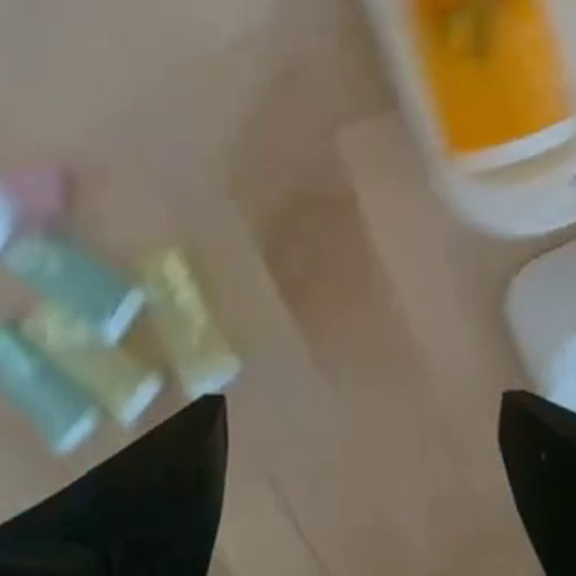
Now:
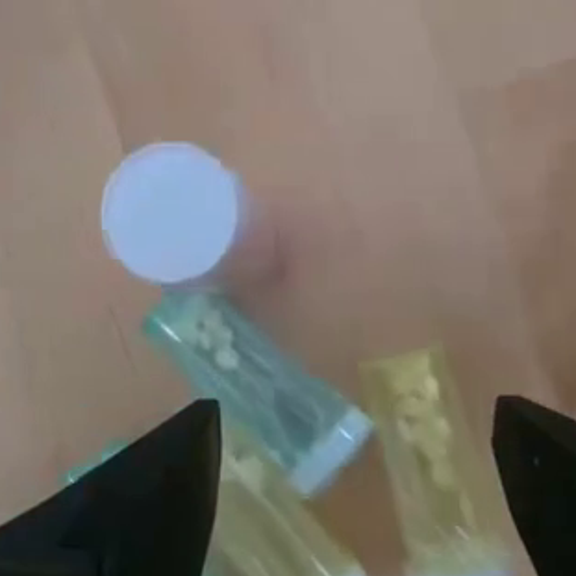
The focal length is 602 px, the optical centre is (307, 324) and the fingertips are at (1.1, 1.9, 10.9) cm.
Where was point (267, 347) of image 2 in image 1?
[75, 255]
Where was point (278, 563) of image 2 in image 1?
[106, 381]
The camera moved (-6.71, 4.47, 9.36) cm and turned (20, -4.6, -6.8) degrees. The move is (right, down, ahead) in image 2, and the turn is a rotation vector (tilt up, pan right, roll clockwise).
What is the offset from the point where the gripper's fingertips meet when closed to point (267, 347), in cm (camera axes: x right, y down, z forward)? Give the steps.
Same point in image 1: (75, 255)
Lens distortion: small
With the camera's turn undone = (75, 255) rotated by (-20, 4.6, 6.8) degrees = (124, 442)
Parallax in x = 124 - 267 = -143 px
Pixels from centre = 124 - 307 = -183 px
Depth = (focal length · move right - pixels from centre · move ahead) / parallax = (602 · (-6.71) - (-183) · 9.36) / (-143) = (-4039.42 - (-1712.88)) / (-143) = -2326.54 / (-143) = 16.3 cm
Right of the camera = (x - centre x) · depth / focal length = (267 - 307) · 16.3 / 602 = -1.1 cm
Down from the camera = (y - centre y) · depth / focal length = (347 - 324) · 16.3 / 602 = 0.6 cm
From the fingertips = (right, down, depth) - fingertips = (-1.1, 0.6, 16.3) - (1.1, 1.9, 10.9) = (-2.2, -1.3, 5.4) cm
Between the fingers? no
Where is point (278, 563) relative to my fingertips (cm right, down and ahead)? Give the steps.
Same point in image 1: (106, 381)
Lens distortion: small
With the camera's turn undone = (106, 381) rotated by (-20, 4.6, 6.8) degrees = (124, 581)
Parallax in x = 124 - 278 = -154 px
Pixels from centre = 124 - 307 = -183 px
Depth = (focal length · move right - pixels from centre · move ahead) / parallax = (602 · (-6.71) - (-183) · 9.36) / (-154) = (-4039.42 - (-1712.88)) / (-154) = -2326.54 / (-154) = 15.1 cm
Right of the camera = (x - centre x) · depth / focal length = (278 - 307) · 15.1 / 602 = -0.7 cm
Down from the camera = (y - centre y) · depth / focal length = (563 - 324) · 15.1 / 602 = 6.0 cm
From the fingertips = (right, down, depth) - fingertips = (-0.7, 6.0, 15.1) - (1.1, 1.9, 10.9) = (-1.8, 4.1, 4.2) cm
Between the fingers? no
